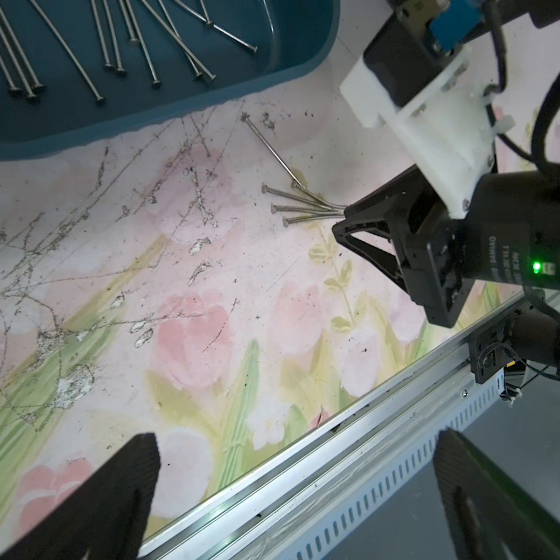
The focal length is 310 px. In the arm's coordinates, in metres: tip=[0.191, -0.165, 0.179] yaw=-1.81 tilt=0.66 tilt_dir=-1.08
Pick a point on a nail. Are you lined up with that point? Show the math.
Nail: at (101, 100)
Where the gripper would land if lowered vertically: (186, 335)
Gap right in the picture: about -0.050 m
Gap up in the picture: about 0.147 m
Picture right, in the arm's axes = (cos(yaw), sin(yaw)) = (cos(-1.81), sin(-1.81)) = (-0.237, -0.972)
Picture up, in the arm's axes = (-sin(yaw), cos(yaw)) = (0.972, -0.237)
Move = gap right * picture right + gap up * picture up = -0.050 * (-0.237, -0.972) + 0.147 * (0.972, -0.237) = (0.155, 0.014) m
New position = tip + move = (0.191, -0.165) + (0.155, 0.014) = (0.346, -0.151) m
Length of the move = sqrt(0.155^2 + 0.014^2) = 0.156 m
Lined up (within 0.02 m)? 0.156 >= 0.02, so no
